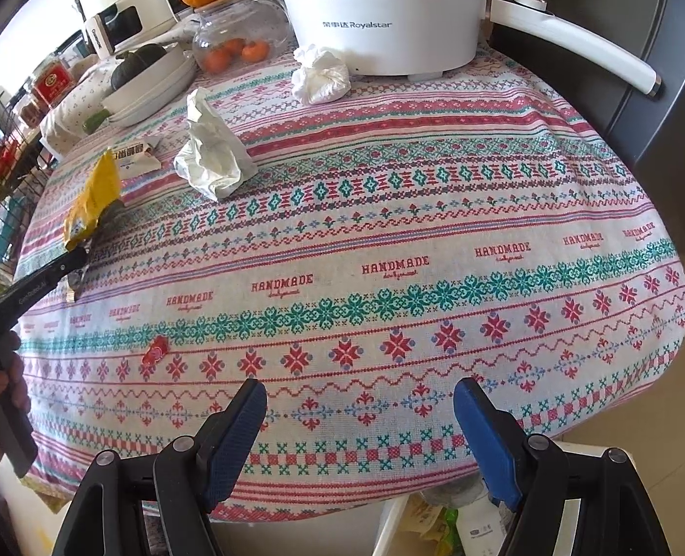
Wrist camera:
1. From this vantage point, how far off is the white bin seen at x=384, y=537? Report lengths in inches.
Approx. 5.7 inches
2. Distance to the spot at pixel x=460, y=228 exceeds distance to the spot at pixel x=388, y=390 by how much? Report lengths in inches.
Approx. 1.3 inches
3. What's the camera's distance to the small red scrap seen at x=155, y=350? Report lengths in inches.
Approx. 6.9 inches
